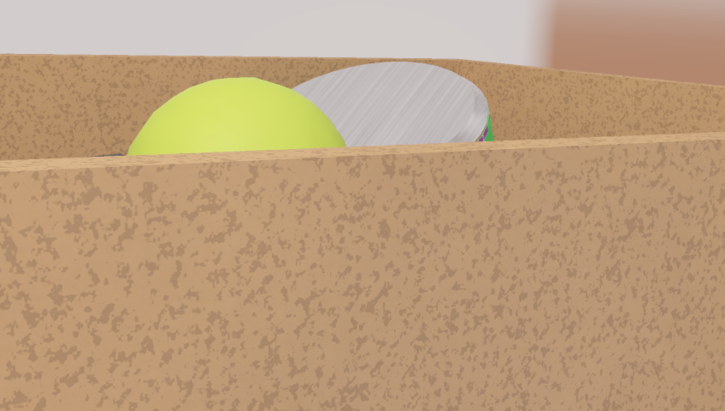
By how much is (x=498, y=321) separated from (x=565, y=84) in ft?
0.920

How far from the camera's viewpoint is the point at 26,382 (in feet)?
0.601

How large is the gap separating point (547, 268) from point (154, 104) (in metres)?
0.256

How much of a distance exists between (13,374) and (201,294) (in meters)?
0.030

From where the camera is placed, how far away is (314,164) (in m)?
0.207

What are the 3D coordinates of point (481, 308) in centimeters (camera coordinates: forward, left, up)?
(23.4, -2.1, -1.8)

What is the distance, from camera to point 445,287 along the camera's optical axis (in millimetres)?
228

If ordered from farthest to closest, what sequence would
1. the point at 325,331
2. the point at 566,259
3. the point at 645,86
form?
the point at 645,86, the point at 566,259, the point at 325,331

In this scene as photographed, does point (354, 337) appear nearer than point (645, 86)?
Yes

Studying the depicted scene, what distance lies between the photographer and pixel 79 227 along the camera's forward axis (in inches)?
7.26

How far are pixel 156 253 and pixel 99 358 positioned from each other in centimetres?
1.7

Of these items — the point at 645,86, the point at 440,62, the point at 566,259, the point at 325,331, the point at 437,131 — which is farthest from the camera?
the point at 440,62

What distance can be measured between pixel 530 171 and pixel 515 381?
0.126ft

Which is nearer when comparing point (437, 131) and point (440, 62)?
point (437, 131)

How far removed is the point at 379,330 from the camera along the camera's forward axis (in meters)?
0.221

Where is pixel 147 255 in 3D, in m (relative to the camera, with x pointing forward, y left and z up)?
(0.192, 0.031, -0.007)

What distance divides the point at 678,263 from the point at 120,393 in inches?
4.85

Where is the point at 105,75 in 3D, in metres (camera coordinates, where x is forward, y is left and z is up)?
(0.457, 0.088, 0.044)

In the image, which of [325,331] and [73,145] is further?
[73,145]

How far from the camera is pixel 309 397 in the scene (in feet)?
0.701

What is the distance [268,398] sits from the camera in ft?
0.685

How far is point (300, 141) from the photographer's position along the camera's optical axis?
32.2cm

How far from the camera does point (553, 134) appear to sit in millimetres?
511
